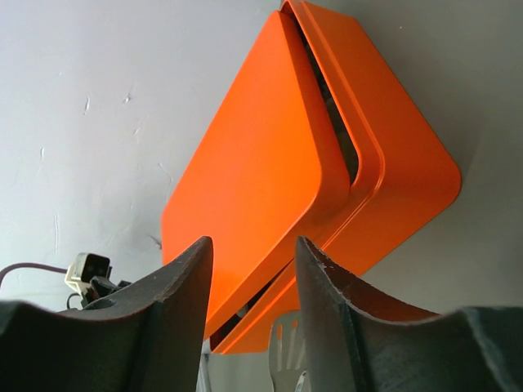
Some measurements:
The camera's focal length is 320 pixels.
Operator: what's the forward distance to the lid located at 254,172 from the fingertips along the approach axis
[1] 33mm [2] 152mm [3] 71mm [4] 16mm
Robot: 3
